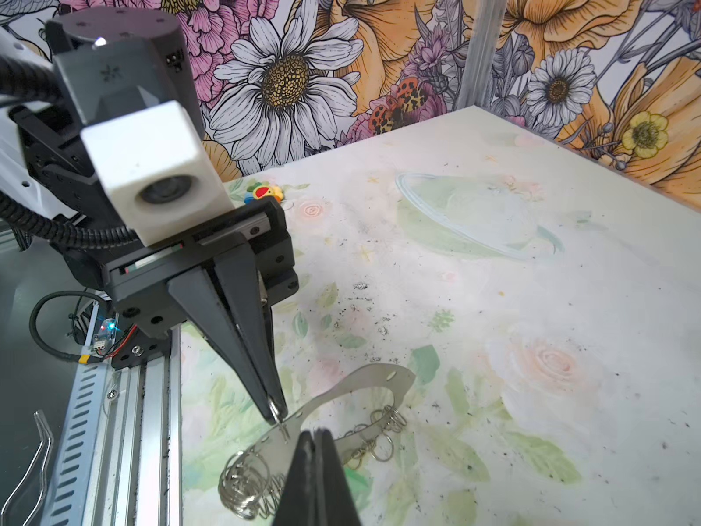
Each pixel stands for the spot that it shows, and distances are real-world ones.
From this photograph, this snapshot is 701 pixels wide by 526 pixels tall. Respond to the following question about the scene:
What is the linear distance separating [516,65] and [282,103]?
50.6 centimetres

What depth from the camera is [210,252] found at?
148 millimetres

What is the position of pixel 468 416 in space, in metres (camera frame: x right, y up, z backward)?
(0.110, -0.137, -0.291)

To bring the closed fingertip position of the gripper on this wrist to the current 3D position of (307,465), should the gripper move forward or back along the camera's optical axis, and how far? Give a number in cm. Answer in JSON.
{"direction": "back", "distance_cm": 2.0}

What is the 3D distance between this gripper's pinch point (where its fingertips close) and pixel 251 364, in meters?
0.056

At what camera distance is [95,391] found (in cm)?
30.9

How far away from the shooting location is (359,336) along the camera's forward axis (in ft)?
1.150

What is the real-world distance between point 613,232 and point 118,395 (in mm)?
666

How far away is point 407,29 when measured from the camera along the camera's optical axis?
2.133 feet

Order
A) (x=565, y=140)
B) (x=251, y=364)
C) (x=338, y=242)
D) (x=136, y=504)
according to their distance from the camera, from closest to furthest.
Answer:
(x=251, y=364)
(x=136, y=504)
(x=338, y=242)
(x=565, y=140)

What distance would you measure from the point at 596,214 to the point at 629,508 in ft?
1.189

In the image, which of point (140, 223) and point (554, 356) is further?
point (554, 356)

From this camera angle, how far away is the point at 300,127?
26.35 inches

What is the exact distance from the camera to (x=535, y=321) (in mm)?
360

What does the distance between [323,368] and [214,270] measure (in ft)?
0.686

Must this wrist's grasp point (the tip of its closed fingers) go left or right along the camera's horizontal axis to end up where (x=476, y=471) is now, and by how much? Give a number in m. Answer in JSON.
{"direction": "right", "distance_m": 0.117}

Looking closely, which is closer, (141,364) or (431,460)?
(431,460)

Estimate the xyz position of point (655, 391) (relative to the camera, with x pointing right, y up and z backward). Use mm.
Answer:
(280, -112, -306)

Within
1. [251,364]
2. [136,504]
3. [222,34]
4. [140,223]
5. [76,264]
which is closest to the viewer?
[140,223]

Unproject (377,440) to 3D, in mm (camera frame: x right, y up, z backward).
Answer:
(24, -156, -276)

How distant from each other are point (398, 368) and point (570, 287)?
0.238 meters

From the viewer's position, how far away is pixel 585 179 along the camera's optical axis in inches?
21.12

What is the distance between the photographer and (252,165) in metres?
0.670

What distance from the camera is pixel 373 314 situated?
371 millimetres

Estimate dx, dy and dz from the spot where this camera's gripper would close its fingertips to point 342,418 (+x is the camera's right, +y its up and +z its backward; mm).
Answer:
(1, -90, -196)

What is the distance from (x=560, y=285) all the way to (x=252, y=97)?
0.602 metres

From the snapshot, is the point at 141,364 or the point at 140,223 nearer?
the point at 140,223
